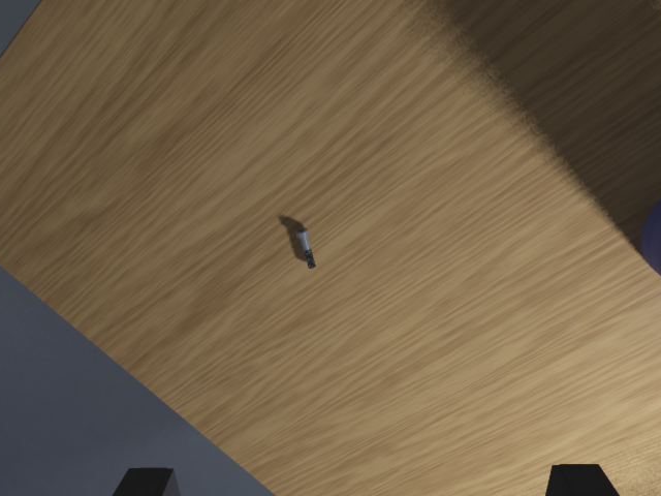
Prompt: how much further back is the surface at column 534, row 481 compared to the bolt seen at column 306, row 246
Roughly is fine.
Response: 3 inches

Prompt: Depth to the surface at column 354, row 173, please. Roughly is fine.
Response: 12 inches

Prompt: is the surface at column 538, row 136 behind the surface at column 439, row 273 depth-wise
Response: no

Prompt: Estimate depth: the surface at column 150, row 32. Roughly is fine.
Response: 11 inches

